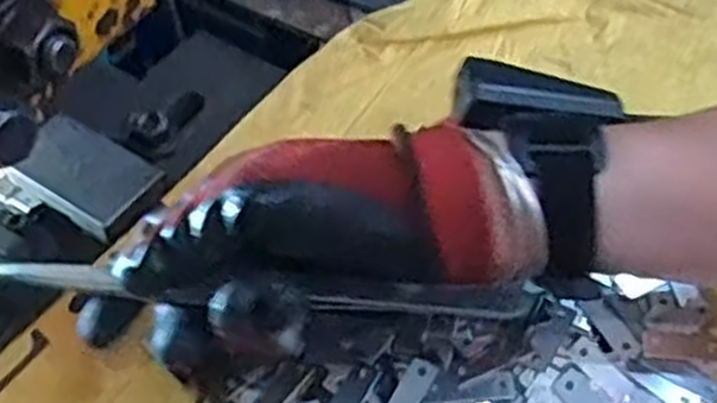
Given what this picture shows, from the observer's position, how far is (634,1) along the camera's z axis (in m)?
0.503

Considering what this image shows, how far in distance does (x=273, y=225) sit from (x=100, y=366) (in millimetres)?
120

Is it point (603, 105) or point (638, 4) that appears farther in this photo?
point (638, 4)

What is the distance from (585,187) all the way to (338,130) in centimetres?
17.4

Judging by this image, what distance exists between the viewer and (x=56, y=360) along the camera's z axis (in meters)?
0.399

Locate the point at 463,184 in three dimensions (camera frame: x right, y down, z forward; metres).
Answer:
(0.037, -0.006, 0.325)

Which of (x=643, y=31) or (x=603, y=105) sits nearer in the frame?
(x=603, y=105)

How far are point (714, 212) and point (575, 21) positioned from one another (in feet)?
0.676

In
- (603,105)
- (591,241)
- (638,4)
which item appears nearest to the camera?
(591,241)

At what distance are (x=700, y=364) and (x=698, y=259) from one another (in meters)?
0.070

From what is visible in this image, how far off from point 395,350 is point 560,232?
0.094 meters

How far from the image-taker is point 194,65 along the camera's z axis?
0.513 m

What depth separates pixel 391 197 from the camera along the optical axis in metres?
0.323

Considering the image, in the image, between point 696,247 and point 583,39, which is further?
point 583,39

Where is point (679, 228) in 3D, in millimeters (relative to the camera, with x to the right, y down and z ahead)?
(116, 10, 326)

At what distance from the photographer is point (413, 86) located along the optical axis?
0.482m

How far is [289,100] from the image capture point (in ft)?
1.578

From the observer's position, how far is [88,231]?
0.444 metres

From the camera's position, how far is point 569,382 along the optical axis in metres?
0.367

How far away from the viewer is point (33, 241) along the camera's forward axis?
16.21 inches

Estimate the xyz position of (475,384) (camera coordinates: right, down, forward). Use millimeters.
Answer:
(47, 74, 371)

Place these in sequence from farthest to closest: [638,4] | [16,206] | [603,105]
[638,4] → [16,206] → [603,105]

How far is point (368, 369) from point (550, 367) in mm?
74
